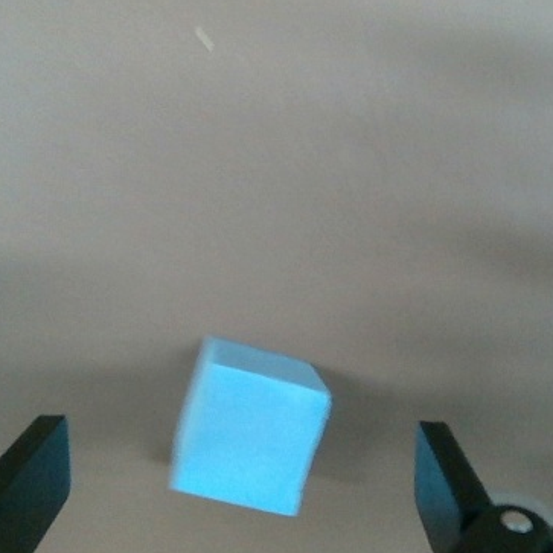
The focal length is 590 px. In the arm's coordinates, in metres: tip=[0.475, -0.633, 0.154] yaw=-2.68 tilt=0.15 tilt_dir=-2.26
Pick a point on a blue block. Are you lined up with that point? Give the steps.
Blue block: at (256, 407)
Going straight down, the gripper lands at: (227, 369)
Gap right in the picture ≈ 0.013 m
Gap up in the picture ≈ -0.017 m
Picture right, in the arm's axes = (cos(yaw), sin(yaw)) = (cos(-2.68), sin(-2.68)) = (-0.895, -0.445)
Picture up, in the arm's axes = (-sin(yaw), cos(yaw)) = (0.445, -0.895)
Move = gap right * picture right + gap up * picture up = 0.013 * (-0.895, -0.445) + (-0.017) * (0.445, -0.895) = (-0.019, 0.009) m
Target = tip + move = (0.475, -0.633) + (-0.019, 0.009) = (0.456, -0.624) m
Distance to move = sqrt((-0.019)^2 + 0.009^2) = 0.021 m
Lined up (within 0.02 m)? 0.021 >= 0.02, so no
